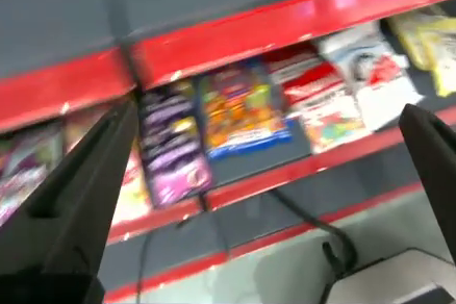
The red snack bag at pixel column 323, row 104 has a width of 11.3 centimeters.
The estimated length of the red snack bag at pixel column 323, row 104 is 16.1 centimeters.
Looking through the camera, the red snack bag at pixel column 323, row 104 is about 68.1 centimeters away.
